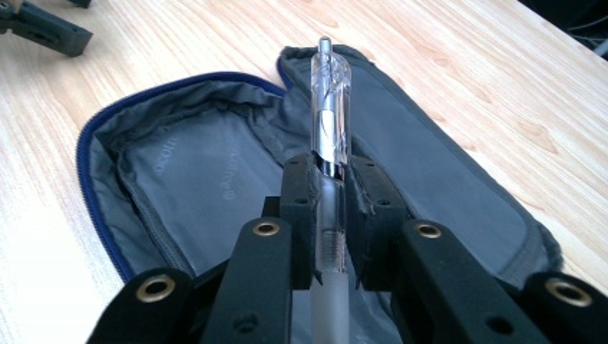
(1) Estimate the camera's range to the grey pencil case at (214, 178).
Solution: 7.6 in
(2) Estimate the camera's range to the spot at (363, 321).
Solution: 6.6 in
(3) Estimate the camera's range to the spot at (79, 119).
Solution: 8.2 in
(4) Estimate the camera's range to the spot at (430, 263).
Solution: 2.4 in
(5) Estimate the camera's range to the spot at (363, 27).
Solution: 11.9 in
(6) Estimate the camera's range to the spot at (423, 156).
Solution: 8.0 in
